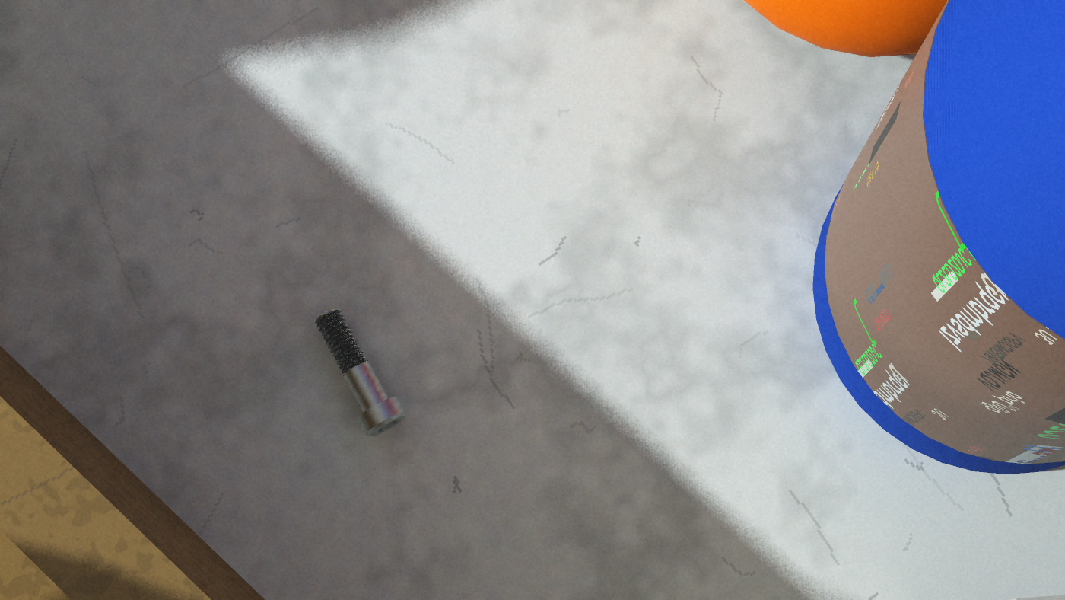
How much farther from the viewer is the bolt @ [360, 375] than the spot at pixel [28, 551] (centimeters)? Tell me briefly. by 7.4 centimetres
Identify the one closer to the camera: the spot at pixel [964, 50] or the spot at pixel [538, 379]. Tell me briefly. The spot at pixel [964, 50], I think.
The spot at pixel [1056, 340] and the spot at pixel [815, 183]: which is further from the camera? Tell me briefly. The spot at pixel [815, 183] is farther.
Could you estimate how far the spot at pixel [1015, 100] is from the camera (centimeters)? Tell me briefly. It's roughly 20.6 centimetres from the lens.
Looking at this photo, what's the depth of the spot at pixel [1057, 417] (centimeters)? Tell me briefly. I'd estimate 26.2 centimetres.
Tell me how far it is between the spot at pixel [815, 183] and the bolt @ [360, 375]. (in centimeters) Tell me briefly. Approximately 8.5 centimetres.
